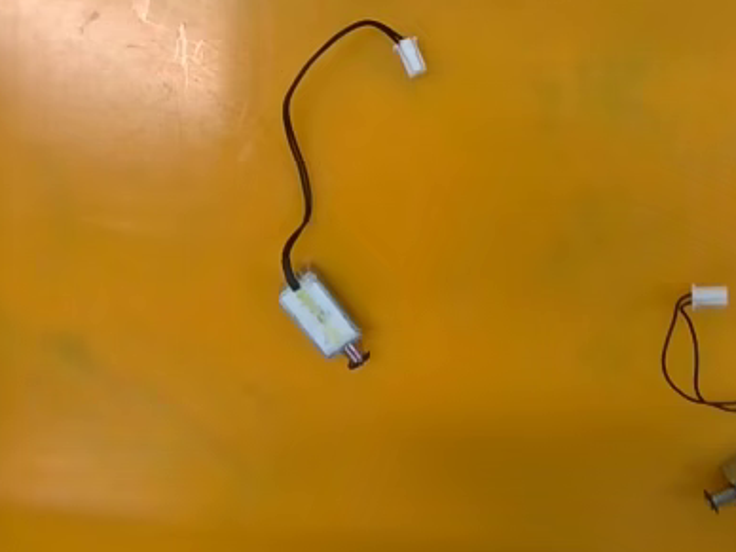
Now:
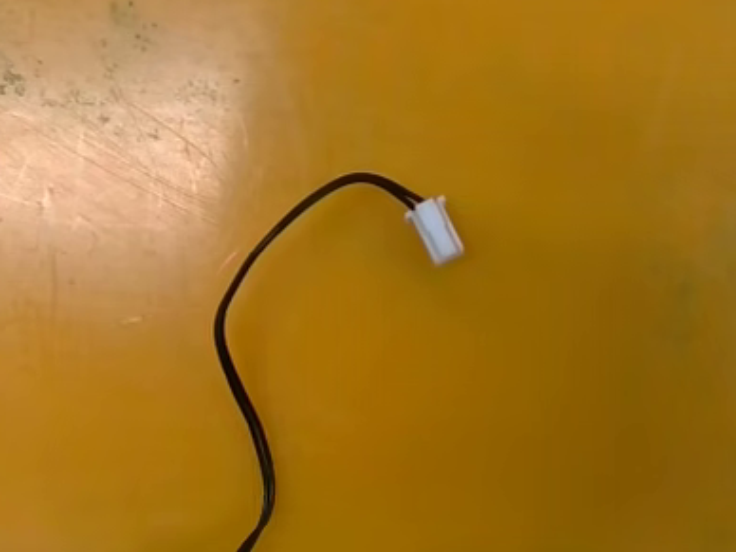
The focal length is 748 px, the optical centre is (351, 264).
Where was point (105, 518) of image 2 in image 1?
[212, 221]
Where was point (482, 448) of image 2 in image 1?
[432, 187]
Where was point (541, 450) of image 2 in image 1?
[465, 190]
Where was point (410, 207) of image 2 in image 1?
[396, 42]
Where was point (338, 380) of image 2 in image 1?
[351, 144]
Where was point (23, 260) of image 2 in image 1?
[168, 65]
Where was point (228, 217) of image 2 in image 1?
[290, 44]
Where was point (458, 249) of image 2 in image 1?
[422, 68]
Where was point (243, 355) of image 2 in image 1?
[296, 127]
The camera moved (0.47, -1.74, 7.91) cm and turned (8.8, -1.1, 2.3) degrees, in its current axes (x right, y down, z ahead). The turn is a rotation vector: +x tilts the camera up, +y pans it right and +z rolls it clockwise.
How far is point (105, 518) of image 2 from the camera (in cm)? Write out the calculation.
Same point in image 1: (212, 221)
Lens distortion: small
With the camera's turn undone = (212, 221) rotated by (-8.8, 1.1, -2.3) degrees = (227, 341)
Parallax in y = 341 - 518 = -177 px
Pixels from centre = 341 - 264 = 77 px
Depth = (focal length × move down - pixels from centre × move ahead) / parallax = (748 × (-1.74) - 77 × 7.91) / (-177) = (-1301.52 - 609.07) / (-177) = -1910.59 / (-177) = 10.8 cm
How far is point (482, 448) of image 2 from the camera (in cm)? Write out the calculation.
Same point in image 1: (432, 187)
Lens distortion: small
With the camera's turn undone = (432, 187) rotated by (-8.8, 1.1, -2.3) degrees = (445, 299)
Parallax in y = 299 - 448 = -149 px
Pixels from centre = 299 - 264 = 35 px
Depth = (focal length × move down - pixels from centre × move ahead) / parallax = (748 × (-1.74) - 35 × 7.91) / (-149) = (-1301.52 - 276.85) / (-149) = -1578.37 / (-149) = 10.6 cm
